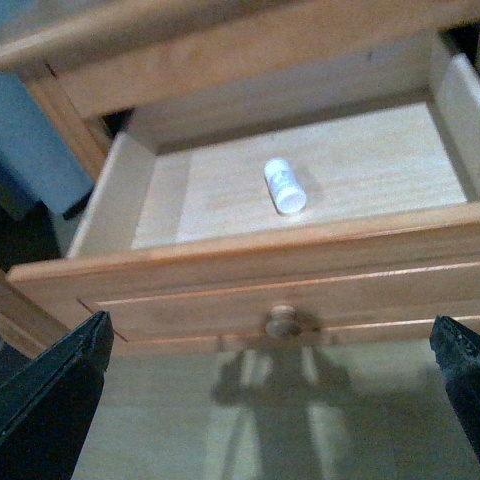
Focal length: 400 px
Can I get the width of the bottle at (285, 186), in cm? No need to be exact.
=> 3 centimetres
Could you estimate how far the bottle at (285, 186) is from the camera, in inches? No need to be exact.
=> 15 inches
